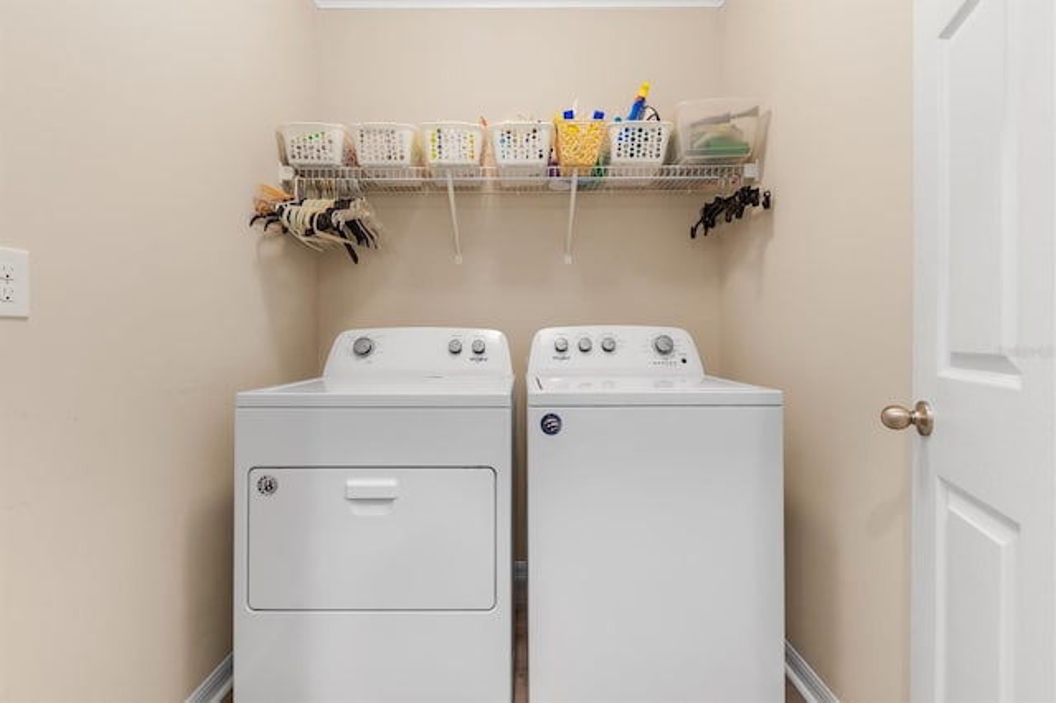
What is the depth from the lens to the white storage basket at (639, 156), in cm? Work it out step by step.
Edges: (639, 120), (639, 185)
True size across the view ≈ 22.1 cm
Size in pixels = 185 - 120 = 65 px
Focal length ≈ 530 px
Distance from the camera = focal length × true size / size in pixels = 530 × 22.1 / 65 = 180.2 cm
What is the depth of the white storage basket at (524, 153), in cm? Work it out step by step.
Edges: (520, 120), (520, 186)
True size across the view ≈ 22.2 cm
Size in pixels = 186 - 120 = 66 px
Distance from the camera = focal length × true size / size in pixels = 530 × 22.2 / 66 = 178.3 cm
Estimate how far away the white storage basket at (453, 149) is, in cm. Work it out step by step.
Edges: (423, 149), (483, 149)
True size across the view ≈ 20.2 cm
Size in pixels = 483 - 423 = 60 px
Distance from the camera = focal length × true size / size in pixels = 530 × 20.2 / 60 = 178.4 cm
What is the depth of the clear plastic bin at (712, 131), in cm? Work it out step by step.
Edges: (674, 131), (758, 131)
True size across the view ≈ 28.0 cm
Size in pixels = 758 - 674 = 84 px
Distance from the camera = focal length × true size / size in pixels = 530 × 28.0 / 84 = 176.7 cm
